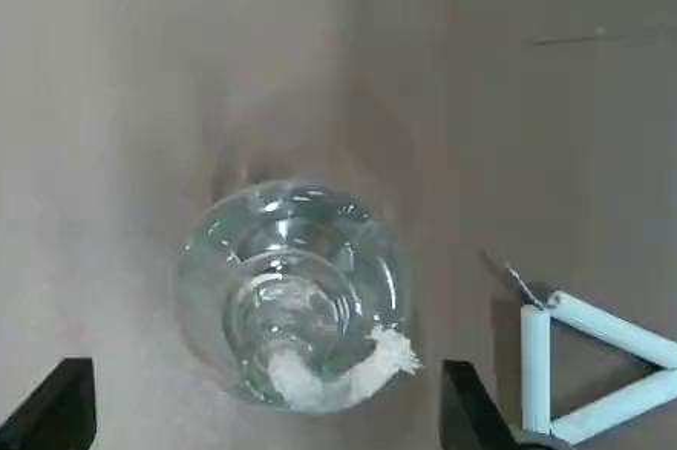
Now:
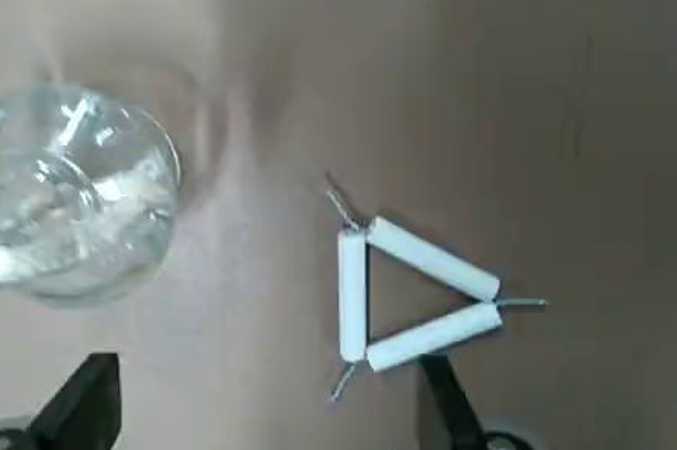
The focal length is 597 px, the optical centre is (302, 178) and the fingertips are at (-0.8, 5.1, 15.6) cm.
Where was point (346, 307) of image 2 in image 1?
[530, 381]
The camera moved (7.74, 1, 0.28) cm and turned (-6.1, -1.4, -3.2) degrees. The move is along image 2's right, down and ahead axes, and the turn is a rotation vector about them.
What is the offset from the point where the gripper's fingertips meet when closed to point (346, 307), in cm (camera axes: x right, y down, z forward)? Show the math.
Match in image 1: (530, 381)
Lens distortion: small
Corrected for the turn = (530, 381) rotated by (6.1, 1.4, 3.2) degrees = (530, 326)
Disparity in x = 530 - 346 = 184 px
Pixels from centre = 530 - 302 = 228 px
Depth = (focal length * move right - pixels from centre * move ahead) / disparity = (597 * 7.74 - 228 * 0.28) / 184 = (4620.78 - 63.84) / 184 = 4556.94 / 184 = 24.8 cm
Right of the camera = (x - centre x) * depth / focal length = (346 - 302) * 24.8 / 597 = 1.8 cm
Down from the camera = (y - centre y) * depth / focal length = (307 - 178) * 24.8 / 597 = 5.4 cm
Offset = (right, down, depth) - fingertips = (1.8, 5.4, 24.8) - (-0.8, 5.1, 15.6) = (2.6, 0.3, 9.2) cm
If I closed now, would that point be between the fingertips? no
